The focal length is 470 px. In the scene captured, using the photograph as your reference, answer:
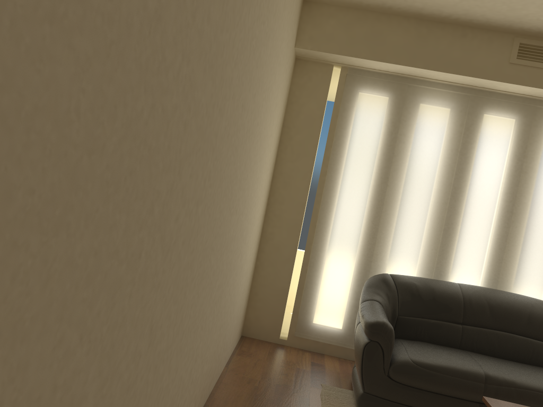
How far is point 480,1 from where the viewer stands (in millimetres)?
3385

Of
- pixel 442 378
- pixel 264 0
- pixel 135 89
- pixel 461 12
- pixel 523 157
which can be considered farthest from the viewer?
pixel 523 157

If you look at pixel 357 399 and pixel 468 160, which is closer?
pixel 357 399

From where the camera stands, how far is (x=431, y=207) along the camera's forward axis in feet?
13.7

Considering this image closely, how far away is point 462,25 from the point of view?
384 cm

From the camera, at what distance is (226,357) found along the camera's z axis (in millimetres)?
3529

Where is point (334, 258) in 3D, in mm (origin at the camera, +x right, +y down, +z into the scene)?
(573, 496, 4253)

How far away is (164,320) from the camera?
162 centimetres

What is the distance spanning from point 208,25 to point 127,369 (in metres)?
1.04

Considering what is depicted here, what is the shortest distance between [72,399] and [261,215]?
3.02 m

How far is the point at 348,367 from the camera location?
4068mm

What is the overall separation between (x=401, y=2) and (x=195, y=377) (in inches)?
121

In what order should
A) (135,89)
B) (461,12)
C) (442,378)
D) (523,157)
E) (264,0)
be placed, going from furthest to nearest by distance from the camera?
(523,157)
(461,12)
(442,378)
(264,0)
(135,89)

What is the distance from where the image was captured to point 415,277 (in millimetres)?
3952

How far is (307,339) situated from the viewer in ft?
14.1

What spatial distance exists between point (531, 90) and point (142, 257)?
377cm

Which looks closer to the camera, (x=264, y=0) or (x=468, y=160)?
(x=264, y=0)

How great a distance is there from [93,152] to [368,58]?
3.43 meters

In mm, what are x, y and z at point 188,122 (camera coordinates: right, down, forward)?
(-254, -248, 1440)

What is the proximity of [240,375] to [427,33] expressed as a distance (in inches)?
122

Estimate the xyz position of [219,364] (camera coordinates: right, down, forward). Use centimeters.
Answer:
(-36, 112, 326)

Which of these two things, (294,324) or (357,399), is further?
(294,324)

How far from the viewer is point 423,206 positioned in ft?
13.7
